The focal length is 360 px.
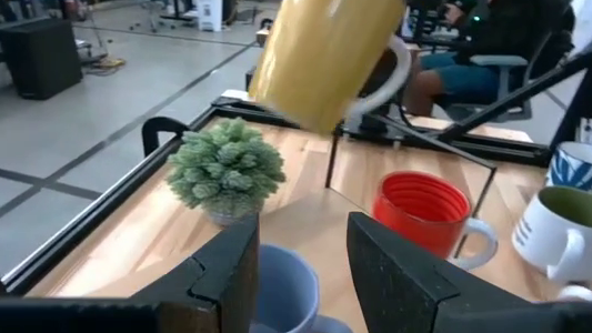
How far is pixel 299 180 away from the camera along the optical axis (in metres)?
0.635

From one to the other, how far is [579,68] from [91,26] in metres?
5.885

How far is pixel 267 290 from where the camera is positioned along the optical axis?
0.302m

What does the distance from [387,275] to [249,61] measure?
4.781m

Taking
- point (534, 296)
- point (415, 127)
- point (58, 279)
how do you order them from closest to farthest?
point (58, 279), point (534, 296), point (415, 127)

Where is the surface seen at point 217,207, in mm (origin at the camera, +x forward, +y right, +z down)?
(451, -100, 51)

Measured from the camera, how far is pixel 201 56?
15.440ft

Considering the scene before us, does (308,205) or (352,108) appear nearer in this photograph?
(352,108)

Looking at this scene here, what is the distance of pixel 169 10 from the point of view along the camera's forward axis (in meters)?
6.165

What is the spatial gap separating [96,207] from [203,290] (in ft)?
1.740

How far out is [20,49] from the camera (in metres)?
2.983

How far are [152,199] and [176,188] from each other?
0.117m

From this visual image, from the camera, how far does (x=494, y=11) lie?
1.747 m

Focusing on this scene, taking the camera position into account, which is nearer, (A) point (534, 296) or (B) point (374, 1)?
(B) point (374, 1)

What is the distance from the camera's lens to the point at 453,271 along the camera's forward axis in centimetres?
7.0

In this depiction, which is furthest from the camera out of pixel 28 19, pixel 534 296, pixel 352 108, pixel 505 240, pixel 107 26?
pixel 107 26

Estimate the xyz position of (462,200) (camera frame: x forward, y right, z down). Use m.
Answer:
(0.362, 0.163, 0.033)

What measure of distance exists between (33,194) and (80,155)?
1.535ft

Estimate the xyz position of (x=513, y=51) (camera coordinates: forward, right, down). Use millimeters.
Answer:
(1798, 1058, -560)

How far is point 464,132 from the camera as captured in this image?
0.736 meters

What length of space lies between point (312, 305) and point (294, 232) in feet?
0.647

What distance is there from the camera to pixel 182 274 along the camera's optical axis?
0.215 ft

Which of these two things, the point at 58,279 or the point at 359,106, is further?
the point at 58,279
